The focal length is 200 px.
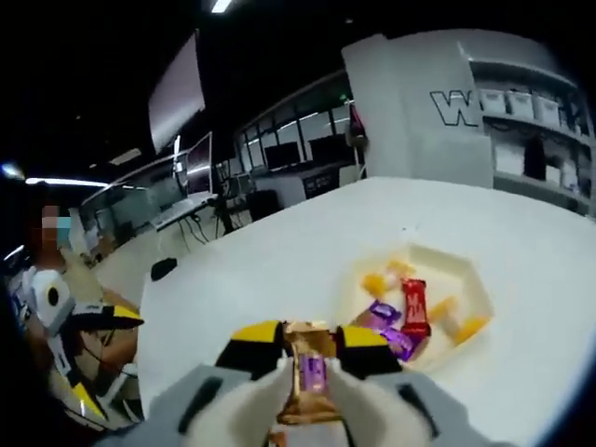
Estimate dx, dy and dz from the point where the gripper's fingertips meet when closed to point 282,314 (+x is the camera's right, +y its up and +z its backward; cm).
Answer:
(-4.6, -6.0, -13.6)

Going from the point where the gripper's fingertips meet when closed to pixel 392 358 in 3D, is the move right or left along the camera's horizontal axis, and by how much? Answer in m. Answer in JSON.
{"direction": "right", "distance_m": 0.024}

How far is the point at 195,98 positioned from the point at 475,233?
0.862 metres

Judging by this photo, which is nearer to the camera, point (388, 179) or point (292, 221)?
point (292, 221)

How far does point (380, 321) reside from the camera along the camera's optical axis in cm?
19.1

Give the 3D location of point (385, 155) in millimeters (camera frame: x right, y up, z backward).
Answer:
(1001, 999, -2217)

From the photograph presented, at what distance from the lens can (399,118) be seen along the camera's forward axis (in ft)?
6.153

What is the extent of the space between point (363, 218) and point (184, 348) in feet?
1.685

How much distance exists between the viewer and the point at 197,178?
0.709 metres

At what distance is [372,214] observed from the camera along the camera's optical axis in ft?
1.782

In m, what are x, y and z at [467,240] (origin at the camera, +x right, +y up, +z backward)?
(0.340, -0.014, -0.312)

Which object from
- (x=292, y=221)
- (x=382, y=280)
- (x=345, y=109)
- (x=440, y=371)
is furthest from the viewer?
(x=345, y=109)

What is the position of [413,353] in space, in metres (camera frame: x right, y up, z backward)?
(0.106, -0.118, -0.145)

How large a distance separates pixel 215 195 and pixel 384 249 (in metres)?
0.581

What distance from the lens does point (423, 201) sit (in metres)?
0.570

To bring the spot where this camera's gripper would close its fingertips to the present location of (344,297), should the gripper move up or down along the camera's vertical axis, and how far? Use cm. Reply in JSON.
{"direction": "down", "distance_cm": 2.7}

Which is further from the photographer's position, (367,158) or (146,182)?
(146,182)

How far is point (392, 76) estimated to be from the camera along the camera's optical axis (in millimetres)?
1632

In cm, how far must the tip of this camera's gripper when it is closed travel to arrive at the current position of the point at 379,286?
14.3

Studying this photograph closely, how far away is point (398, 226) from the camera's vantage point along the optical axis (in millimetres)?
441

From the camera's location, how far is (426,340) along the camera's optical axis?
0.155 metres

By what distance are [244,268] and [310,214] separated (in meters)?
0.317

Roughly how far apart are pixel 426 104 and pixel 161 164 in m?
6.115

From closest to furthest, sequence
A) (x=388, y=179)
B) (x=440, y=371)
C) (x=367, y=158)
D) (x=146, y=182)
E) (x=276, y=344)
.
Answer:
(x=276, y=344), (x=440, y=371), (x=388, y=179), (x=367, y=158), (x=146, y=182)

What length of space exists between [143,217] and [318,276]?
19.382 ft

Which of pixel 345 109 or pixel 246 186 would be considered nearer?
pixel 345 109

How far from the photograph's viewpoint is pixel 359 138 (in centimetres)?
222.4
